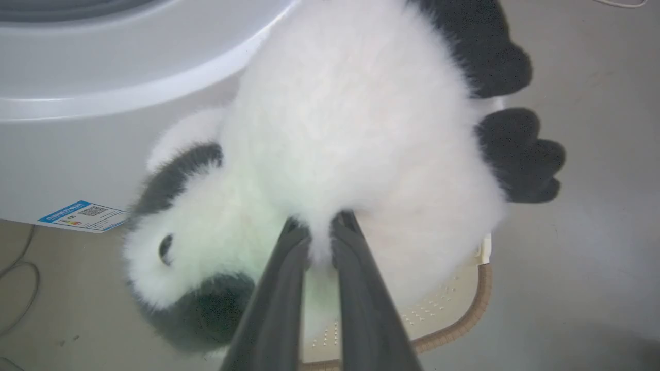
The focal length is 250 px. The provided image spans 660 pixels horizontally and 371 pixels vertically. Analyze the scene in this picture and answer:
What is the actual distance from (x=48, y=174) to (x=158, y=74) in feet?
0.604

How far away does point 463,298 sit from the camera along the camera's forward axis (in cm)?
27.9

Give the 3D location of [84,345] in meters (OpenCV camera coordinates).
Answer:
(-0.404, 0.276, 0.395)

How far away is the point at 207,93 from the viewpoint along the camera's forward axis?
260 millimetres

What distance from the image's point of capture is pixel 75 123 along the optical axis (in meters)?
0.232

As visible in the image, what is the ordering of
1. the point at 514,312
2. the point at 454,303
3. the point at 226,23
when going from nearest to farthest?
the point at 226,23 → the point at 454,303 → the point at 514,312

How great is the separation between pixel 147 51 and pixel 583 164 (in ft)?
2.217

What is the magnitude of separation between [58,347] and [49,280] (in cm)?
12.0

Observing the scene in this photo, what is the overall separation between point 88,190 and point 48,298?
0.950ft

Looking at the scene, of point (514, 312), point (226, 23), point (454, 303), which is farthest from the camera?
point (514, 312)

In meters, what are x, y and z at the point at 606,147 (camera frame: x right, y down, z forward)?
(0.533, -0.062, 0.451)

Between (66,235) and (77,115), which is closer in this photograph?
(77,115)

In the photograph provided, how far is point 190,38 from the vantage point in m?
0.225

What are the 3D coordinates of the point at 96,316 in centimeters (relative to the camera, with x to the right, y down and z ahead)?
(-39.3, 23.2, 41.1)

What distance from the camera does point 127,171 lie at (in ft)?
1.062

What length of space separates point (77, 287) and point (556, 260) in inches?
32.23

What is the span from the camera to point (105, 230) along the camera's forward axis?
0.441 meters

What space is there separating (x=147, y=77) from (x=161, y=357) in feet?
1.360

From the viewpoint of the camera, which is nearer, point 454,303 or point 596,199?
point 454,303

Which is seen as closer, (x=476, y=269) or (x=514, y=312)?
(x=476, y=269)

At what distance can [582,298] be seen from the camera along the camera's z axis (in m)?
0.367

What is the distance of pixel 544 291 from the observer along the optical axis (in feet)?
1.234

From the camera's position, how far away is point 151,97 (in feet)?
0.805
